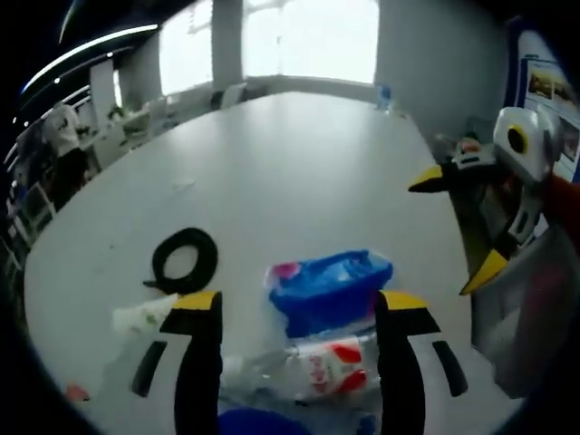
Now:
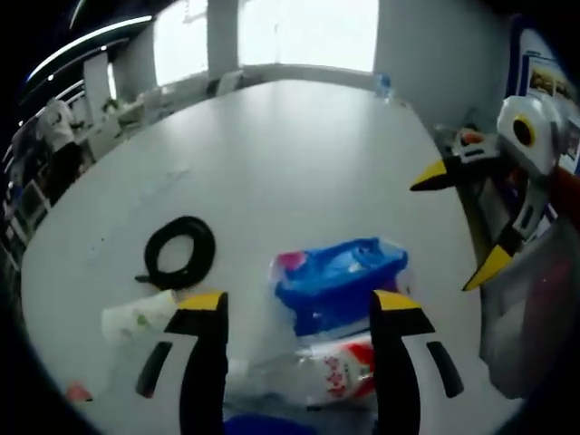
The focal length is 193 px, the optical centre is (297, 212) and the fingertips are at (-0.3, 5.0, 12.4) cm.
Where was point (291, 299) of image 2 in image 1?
[284, 304]
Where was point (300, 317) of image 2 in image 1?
[292, 321]
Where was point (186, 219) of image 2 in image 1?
[190, 231]
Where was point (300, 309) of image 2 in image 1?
[292, 313]
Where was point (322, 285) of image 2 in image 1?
[313, 291]
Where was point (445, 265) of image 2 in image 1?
[434, 274]
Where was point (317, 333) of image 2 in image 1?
[307, 336]
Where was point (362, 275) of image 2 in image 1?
[349, 283]
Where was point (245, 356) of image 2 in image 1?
[240, 354]
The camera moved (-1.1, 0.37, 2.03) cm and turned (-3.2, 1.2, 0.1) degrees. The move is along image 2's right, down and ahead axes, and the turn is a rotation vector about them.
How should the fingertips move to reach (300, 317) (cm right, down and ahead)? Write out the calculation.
Same point in image 1: (292, 321)
Lens distortion: large, but it mostly cancels out here
With the camera's turn undone = (292, 321) rotated by (3.2, -1.2, -0.1) degrees = (288, 307)
Parallax in x = 288 − 300 = -12 px
Pixels from centre = 288 − 297 = -9 px
Depth = (focal length × move right − pixels from centre × move ahead) ÷ parallax = (193 × (-1.1) − (-9) × 2.03) ÷ (-12) = (-212.3 − (-18.27)) ÷ (-12) = -194.03 ÷ (-12) = 16.2 cm
Right of the camera ≈ 0.3 cm
Down from the camera ≈ 9.8 cm
From the fingertips = (right, down, depth) − fingertips = (0.3, 9.8, 16.2) − (-0.3, 5.0, 12.4) = (0.6, 4.8, 3.8) cm
Between the fingers? no
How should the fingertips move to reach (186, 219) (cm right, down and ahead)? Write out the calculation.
Same point in image 1: (190, 231)
Lens distortion: too large to triangulate
Depth by eye ≈ 24.1 cm
Right of the camera ≈ -15.8 cm
Down from the camera ≈ 1.0 cm
From the fingertips = (right, down, depth) − fingertips = (-15.8, 1.0, 24.1) − (-0.3, 5.0, 12.4) = (-15.5, -4.0, 11.7) cm
Between the fingers? no
